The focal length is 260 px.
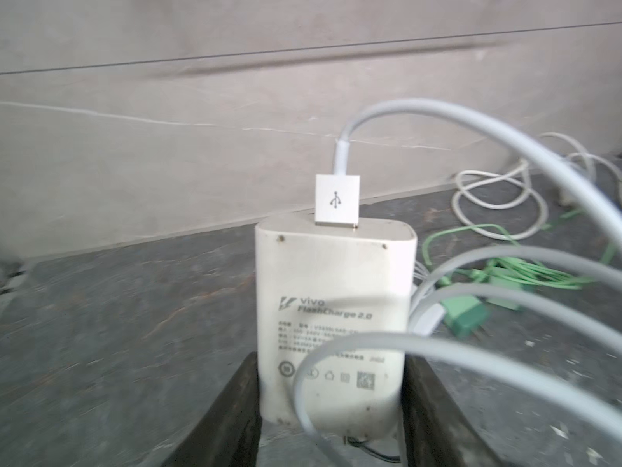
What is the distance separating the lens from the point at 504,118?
422mm

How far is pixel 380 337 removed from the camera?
70 mm

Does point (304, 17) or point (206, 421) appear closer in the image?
point (206, 421)

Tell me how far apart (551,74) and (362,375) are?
56.6 cm

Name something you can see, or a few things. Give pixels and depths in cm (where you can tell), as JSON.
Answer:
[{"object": "plug", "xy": [332, 283], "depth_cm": 7.2}, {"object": "white USB cable", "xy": [496, 131]}]

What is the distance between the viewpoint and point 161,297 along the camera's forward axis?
0.363m

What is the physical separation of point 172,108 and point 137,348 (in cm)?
27.2

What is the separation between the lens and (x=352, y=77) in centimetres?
34.8

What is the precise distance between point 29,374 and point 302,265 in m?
0.404

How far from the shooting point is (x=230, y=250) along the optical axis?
40.7cm

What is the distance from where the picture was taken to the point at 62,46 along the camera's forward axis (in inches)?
11.53

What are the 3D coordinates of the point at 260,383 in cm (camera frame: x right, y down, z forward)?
(-1.5, 4.4, 8.6)

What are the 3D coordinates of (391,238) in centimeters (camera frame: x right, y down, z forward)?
(2.2, 0.1, 6.8)

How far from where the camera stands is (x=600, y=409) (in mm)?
58

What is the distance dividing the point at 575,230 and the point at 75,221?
2.529ft

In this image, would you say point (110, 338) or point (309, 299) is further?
point (110, 338)

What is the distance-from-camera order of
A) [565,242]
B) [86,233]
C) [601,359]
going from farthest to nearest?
1. [86,233]
2. [565,242]
3. [601,359]

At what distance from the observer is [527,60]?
14.33 inches
